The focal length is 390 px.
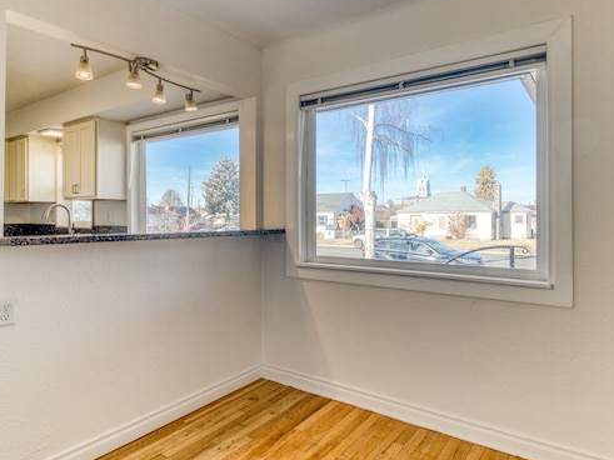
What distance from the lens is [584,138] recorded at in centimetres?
168

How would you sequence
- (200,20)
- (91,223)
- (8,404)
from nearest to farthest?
(8,404) < (200,20) < (91,223)

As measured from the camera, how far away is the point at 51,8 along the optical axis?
1744 millimetres

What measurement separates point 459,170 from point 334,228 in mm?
864

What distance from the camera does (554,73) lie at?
5.70 ft

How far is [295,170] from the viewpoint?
260 cm

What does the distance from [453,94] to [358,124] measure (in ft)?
1.96

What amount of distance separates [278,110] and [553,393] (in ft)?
7.47

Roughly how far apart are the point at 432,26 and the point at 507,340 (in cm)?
169

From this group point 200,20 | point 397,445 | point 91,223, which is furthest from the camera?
point 91,223

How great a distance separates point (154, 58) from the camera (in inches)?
84.5

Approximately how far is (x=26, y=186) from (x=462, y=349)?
14.9ft

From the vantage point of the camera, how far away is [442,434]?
205 centimetres

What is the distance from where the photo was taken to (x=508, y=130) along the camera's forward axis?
1.96 m

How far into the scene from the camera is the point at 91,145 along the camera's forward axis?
152 inches

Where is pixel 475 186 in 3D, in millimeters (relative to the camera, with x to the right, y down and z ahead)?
(909, -232, 2056)

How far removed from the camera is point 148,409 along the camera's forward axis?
2132 millimetres

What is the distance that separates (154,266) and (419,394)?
5.35 feet

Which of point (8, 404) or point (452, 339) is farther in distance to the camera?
point (452, 339)

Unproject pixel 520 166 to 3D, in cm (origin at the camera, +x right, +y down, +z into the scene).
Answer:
(108, -32, 192)

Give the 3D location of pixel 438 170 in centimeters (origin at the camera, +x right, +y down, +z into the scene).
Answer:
(74, -33, 216)

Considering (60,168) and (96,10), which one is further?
(60,168)
